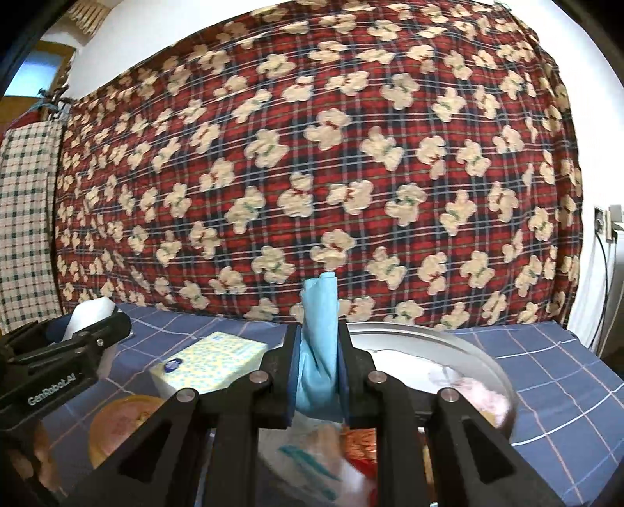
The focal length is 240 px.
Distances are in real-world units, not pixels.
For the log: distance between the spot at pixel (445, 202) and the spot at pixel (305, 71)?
Approximately 365 millimetres
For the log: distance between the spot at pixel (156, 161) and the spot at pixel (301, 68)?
Approximately 360 millimetres
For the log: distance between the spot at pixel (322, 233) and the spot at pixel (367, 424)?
Approximately 355 millimetres
